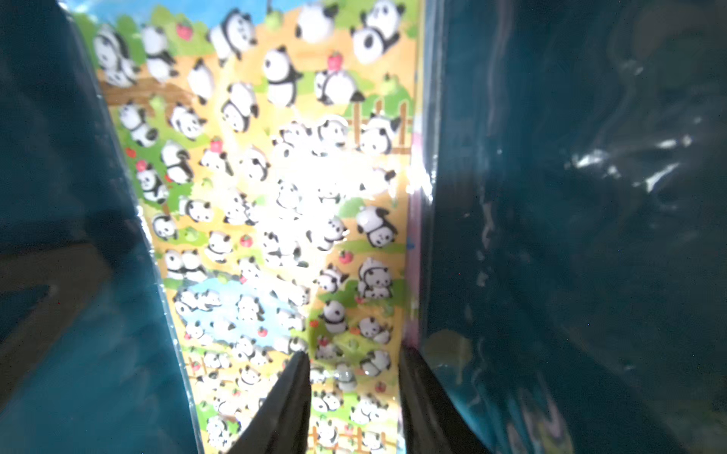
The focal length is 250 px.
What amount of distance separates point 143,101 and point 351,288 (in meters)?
0.090

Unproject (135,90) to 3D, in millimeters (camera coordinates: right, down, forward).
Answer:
(-71, -39, 82)

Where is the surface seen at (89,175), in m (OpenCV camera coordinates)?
(-0.093, -0.015, 0.089)

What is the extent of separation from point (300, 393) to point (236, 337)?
0.145ft

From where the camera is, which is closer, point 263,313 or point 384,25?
point 384,25

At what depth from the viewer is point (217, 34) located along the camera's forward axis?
7.3cm

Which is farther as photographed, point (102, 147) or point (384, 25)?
point (102, 147)

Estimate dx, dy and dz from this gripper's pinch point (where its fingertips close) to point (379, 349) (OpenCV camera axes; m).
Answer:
(0.008, -0.004, 0.003)

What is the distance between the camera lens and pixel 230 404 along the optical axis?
0.391ft

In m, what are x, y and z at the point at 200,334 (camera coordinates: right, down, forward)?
(-0.068, 0.046, 0.111)

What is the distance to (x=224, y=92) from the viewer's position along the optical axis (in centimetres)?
7.8

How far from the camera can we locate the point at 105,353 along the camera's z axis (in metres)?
0.097

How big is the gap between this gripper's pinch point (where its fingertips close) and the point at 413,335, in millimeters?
24

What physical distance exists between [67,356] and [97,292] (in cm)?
2.1

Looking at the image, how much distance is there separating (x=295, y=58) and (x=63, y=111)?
78 millimetres

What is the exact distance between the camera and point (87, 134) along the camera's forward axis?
0.283 ft

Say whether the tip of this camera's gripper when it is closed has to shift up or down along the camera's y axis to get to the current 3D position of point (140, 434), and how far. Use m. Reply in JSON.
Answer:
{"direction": "down", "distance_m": 0.037}

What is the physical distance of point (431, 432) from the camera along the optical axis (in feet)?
0.210

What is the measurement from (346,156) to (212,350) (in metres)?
0.100

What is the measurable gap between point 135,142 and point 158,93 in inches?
0.77

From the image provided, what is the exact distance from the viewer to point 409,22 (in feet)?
0.217

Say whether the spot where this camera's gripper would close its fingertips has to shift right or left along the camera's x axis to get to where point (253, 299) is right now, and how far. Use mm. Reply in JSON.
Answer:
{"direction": "left", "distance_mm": 41}

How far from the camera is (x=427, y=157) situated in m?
0.081

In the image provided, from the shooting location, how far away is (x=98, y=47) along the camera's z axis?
3.12 inches

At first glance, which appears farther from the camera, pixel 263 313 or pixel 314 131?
pixel 263 313
